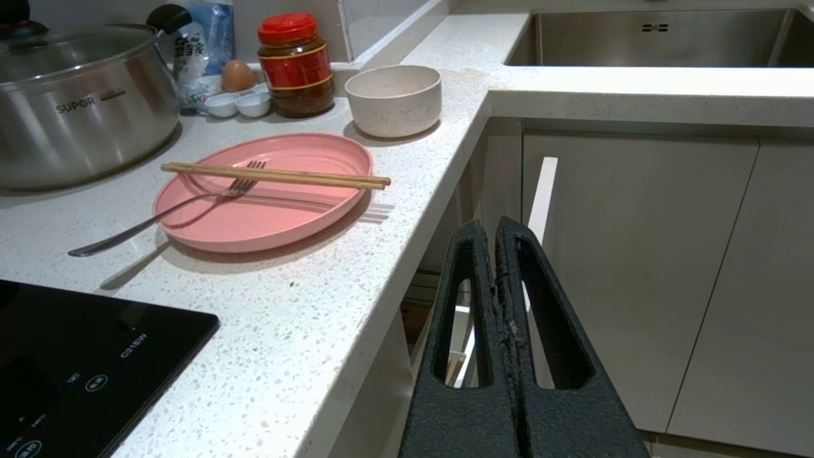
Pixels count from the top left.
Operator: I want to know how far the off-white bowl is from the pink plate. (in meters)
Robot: About 0.177m
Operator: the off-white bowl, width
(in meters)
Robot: About 0.107m
